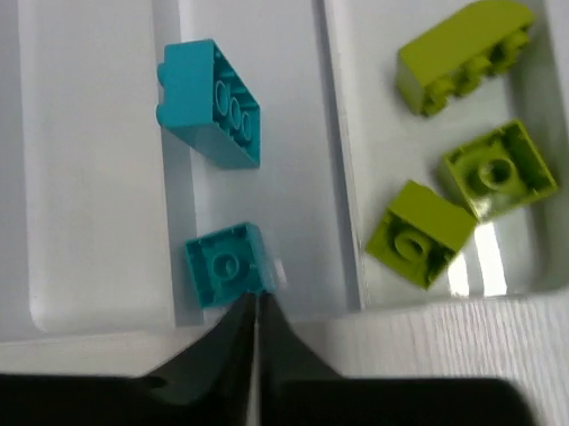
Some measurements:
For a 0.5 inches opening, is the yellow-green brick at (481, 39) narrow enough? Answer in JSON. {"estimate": false}
